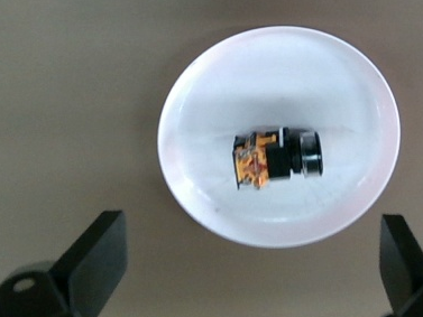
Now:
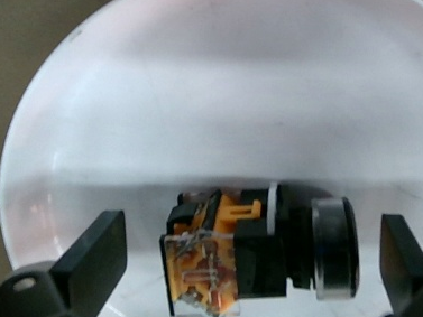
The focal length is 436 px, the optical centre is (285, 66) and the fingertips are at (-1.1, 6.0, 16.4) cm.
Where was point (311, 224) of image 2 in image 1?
[299, 143]
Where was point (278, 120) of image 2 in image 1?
[282, 96]
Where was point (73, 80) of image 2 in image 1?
[187, 84]
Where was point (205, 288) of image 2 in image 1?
[253, 175]
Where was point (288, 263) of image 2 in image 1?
[290, 160]
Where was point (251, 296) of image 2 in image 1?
[274, 177]
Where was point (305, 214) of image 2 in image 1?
[297, 139]
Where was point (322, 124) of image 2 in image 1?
[303, 97]
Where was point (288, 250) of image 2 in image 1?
[290, 152]
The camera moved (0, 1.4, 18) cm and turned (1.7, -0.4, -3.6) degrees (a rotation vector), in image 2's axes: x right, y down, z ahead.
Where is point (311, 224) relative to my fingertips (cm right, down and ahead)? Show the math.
Same point in image 1: (299, 143)
Lens distortion: small
Corrected for the turn = (299, 143) rotated by (-1.7, 0.4, 3.6) degrees = (297, 157)
Shift in y = 157 - 224 = -67 px
Pixels from centre = 157 - 66 = 91 px
Depth = (focal length * move down - pixels from centre * move ahead) / shift = (436 * 1.4 - 91 * 18) / (-67) = (610.4 - 1638) / (-67) = -1027.6 / (-67) = 15.3 cm
Right of the camera = (x - centre x) * depth / focal length = (311 - 285) * 15.3 / 436 = 0.9 cm
Down from the camera = (y - centre y) * depth / focal length = (224 - 66) * 15.3 / 436 = 5.5 cm
From the fingertips = (right, down, depth) - fingertips = (0.9, 5.5, 15.3) - (-1.1, 6.0, 16.4) = (2.0, -0.5, -1.1) cm
Would the fingertips close on that exact spot? yes
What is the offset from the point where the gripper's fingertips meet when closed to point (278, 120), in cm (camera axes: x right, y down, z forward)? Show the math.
Same point in image 1: (282, 96)
Lens distortion: small, but there's too little parallax to triangulate reliably
Depth by eye ≈ 16.4 cm
Right of the camera = (x - centre x) * depth / focal length = (278 - 285) * 16.4 / 436 = -0.3 cm
Down from the camera = (y - centre y) * depth / focal length = (120 - 66) * 16.4 / 436 = 2.0 cm
From the fingertips = (right, down, depth) - fingertips = (-0.3, 2.0, 16.4) - (-1.1, 6.0, 16.4) = (0.8, -4.0, 0.0) cm
Would the fingertips close on that exact spot? no
